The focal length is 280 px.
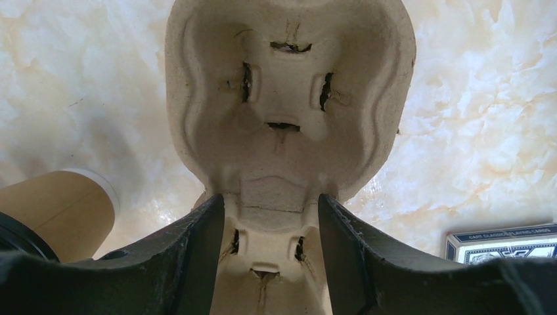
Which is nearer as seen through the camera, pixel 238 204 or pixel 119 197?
pixel 238 204

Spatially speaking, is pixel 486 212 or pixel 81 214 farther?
pixel 486 212

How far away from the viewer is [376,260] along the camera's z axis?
0.224 feet

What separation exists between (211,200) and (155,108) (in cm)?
11.5

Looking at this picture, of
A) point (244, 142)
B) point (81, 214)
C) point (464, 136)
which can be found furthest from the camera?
point (464, 136)

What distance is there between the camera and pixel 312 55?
0.515ft

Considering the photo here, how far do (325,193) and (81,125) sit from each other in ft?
0.627

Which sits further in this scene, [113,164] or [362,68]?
[113,164]

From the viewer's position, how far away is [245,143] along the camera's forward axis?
15.8 cm

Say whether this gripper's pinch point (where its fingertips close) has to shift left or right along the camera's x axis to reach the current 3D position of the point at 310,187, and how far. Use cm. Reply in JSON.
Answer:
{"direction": "right", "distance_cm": 2.0}

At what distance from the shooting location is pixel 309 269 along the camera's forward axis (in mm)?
194

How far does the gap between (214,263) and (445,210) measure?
0.664 ft

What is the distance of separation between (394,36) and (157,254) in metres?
0.113

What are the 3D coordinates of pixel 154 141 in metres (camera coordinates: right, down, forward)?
(-0.095, -0.014, 0.217)

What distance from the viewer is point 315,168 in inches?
5.87

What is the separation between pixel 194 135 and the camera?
0.134 m

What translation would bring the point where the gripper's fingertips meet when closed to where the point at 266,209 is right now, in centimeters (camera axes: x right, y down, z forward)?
(-0.2, 0.5, -0.4)

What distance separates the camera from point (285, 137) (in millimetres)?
168

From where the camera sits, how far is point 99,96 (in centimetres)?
20.5

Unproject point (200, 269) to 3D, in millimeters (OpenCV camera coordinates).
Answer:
(-27, 38, 99)

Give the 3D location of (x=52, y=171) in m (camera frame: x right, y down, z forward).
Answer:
(-0.172, 0.009, 0.214)

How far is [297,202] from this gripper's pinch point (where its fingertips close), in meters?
0.014

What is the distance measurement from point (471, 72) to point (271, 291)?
0.211m

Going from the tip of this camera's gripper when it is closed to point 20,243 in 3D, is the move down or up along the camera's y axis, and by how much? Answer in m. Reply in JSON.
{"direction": "down", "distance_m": 0.021}

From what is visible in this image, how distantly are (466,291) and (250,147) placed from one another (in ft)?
0.418

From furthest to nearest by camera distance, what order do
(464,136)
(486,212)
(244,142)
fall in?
(486,212)
(464,136)
(244,142)

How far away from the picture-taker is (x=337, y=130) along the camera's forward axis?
0.153 meters
